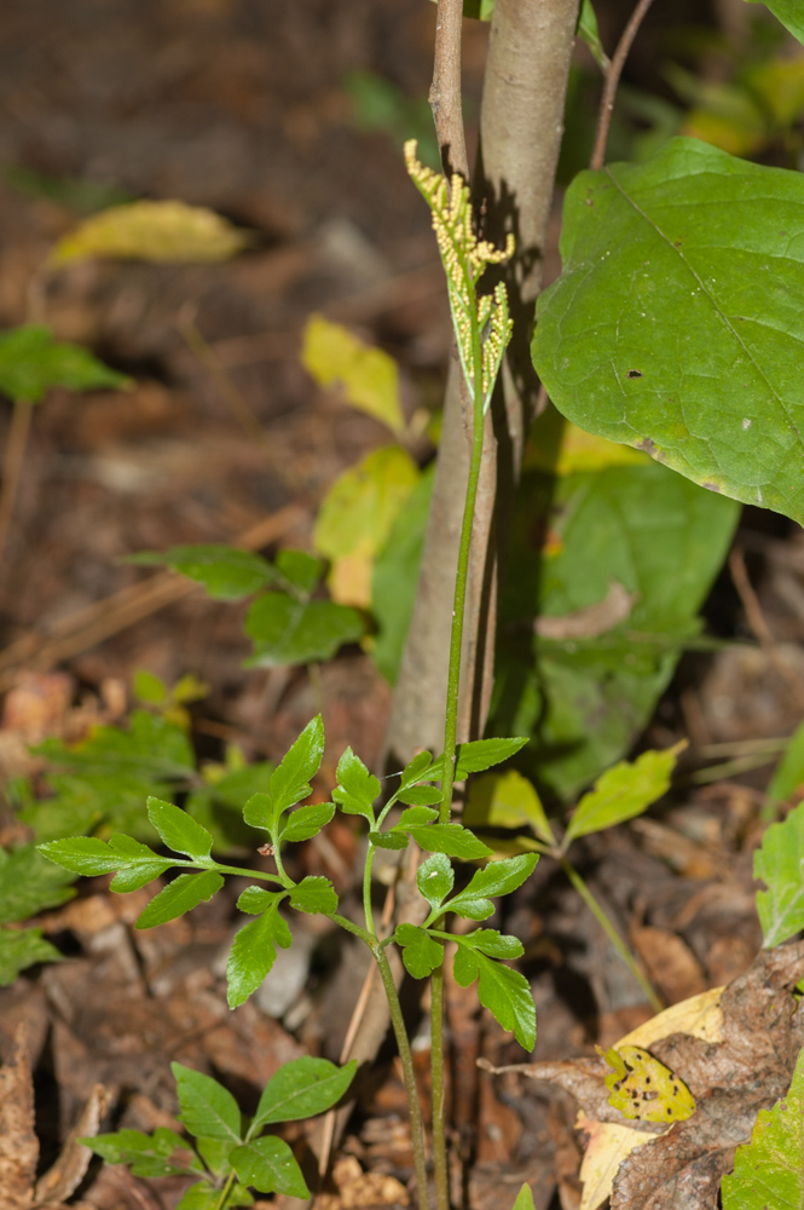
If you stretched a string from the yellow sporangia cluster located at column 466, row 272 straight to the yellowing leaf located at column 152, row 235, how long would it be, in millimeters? 302 mm
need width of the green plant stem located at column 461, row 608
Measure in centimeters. 0.2 cm
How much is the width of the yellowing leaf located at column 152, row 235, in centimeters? 2.3 cm
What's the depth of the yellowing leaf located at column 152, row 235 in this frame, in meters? 0.547 m
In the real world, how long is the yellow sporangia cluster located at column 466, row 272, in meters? 0.059 m
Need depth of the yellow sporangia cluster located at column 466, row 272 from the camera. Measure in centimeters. 28.1 cm
